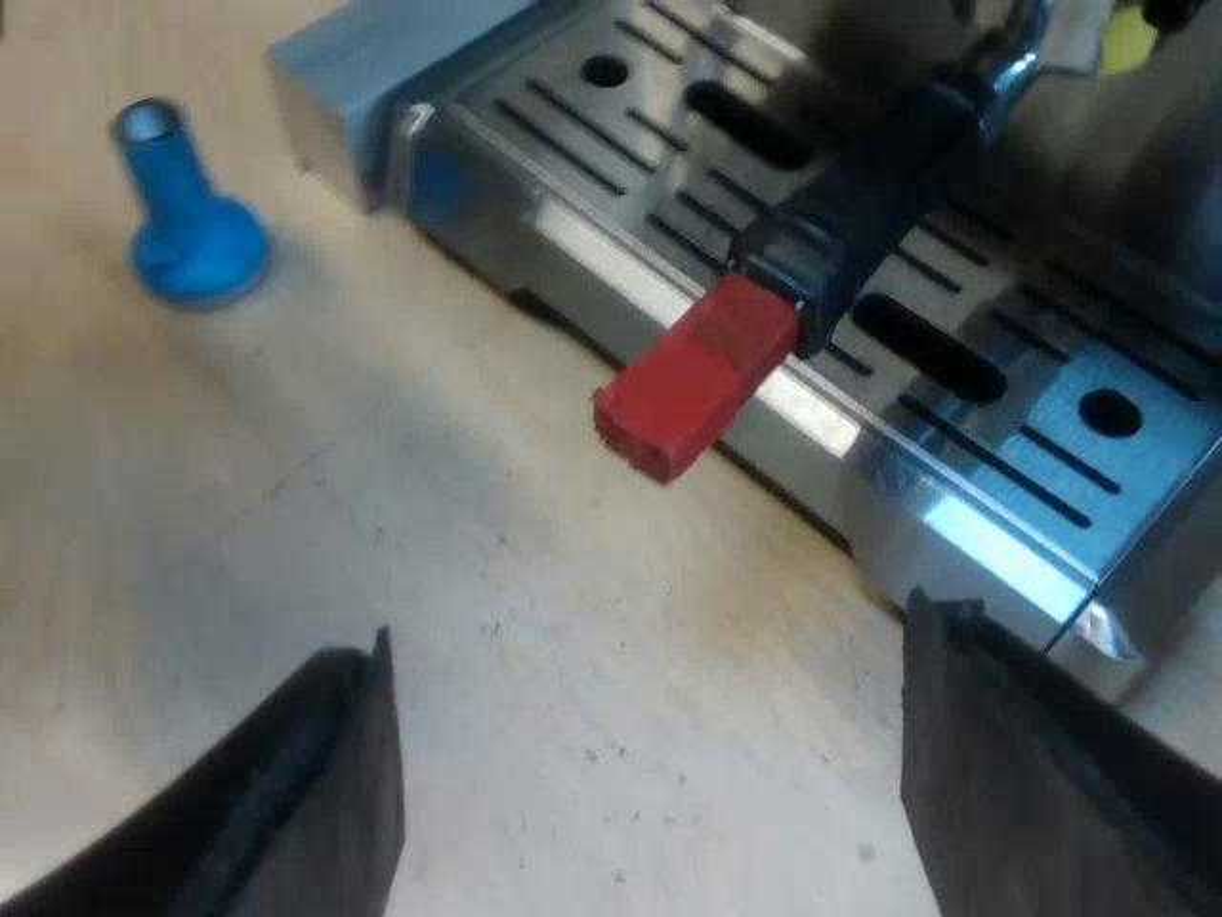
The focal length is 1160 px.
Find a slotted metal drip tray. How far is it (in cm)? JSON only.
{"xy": [999, 421], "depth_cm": 35.4}
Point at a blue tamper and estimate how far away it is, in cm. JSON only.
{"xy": [201, 243], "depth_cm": 44.1}
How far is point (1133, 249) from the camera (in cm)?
38.8
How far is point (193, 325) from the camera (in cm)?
45.4
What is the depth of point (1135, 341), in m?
0.370
